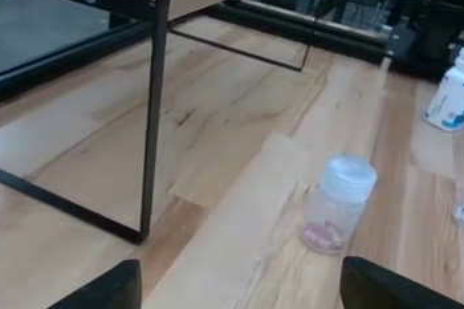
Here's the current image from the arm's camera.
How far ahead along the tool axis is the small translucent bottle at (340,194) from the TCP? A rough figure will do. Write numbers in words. sixteen centimetres
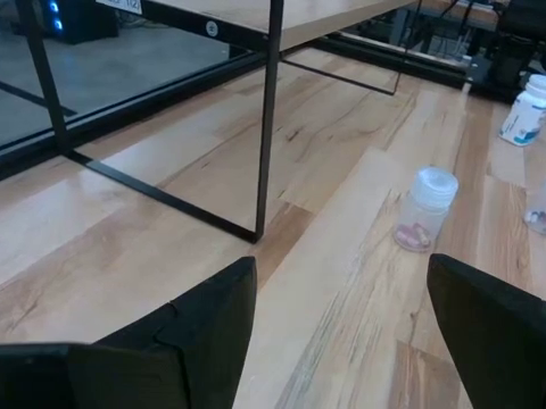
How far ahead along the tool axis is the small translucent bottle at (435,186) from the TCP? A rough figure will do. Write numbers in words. sixteen centimetres
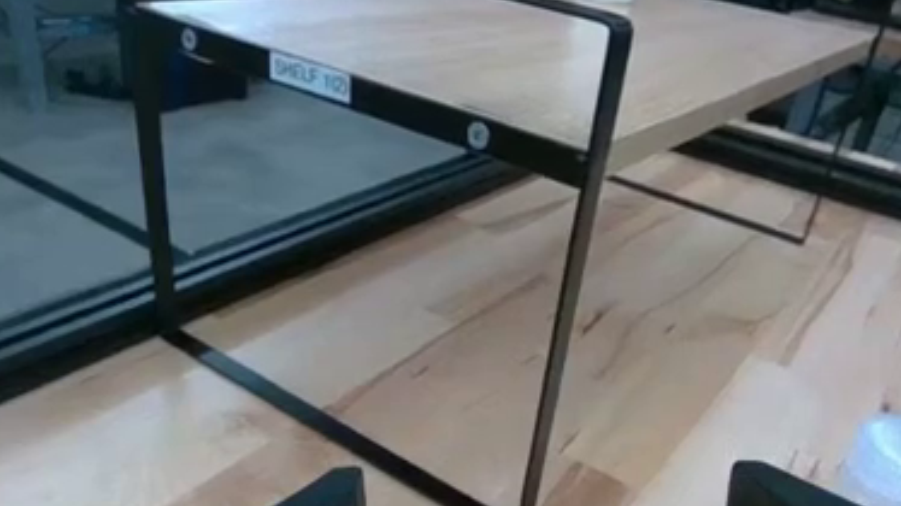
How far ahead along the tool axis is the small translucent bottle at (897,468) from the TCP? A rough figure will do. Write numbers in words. fourteen centimetres
